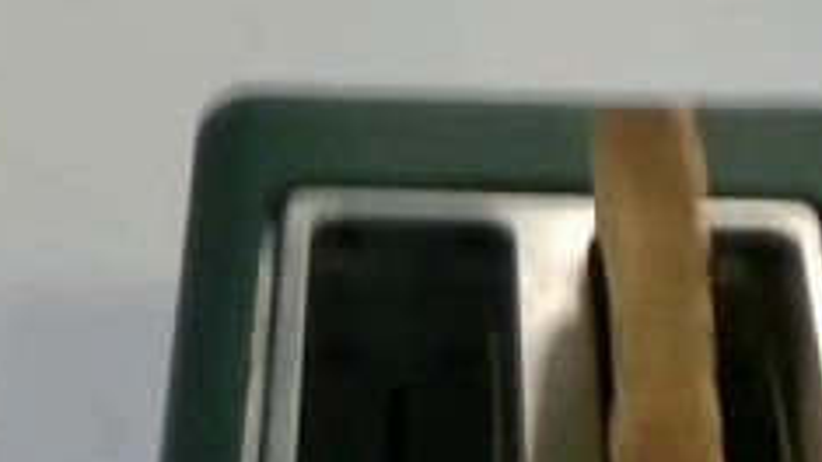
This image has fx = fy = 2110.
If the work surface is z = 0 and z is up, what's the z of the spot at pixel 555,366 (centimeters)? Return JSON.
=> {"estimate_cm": 16.7}
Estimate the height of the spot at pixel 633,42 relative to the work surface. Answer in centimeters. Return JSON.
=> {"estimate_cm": 0.0}
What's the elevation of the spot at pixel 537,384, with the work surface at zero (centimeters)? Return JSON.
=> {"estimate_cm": 16.7}
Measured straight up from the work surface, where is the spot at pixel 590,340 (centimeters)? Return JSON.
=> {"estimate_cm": 16.8}
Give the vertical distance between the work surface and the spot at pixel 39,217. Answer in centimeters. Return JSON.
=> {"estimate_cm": 0.0}
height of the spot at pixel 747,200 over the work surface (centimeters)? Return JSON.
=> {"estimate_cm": 16.7}
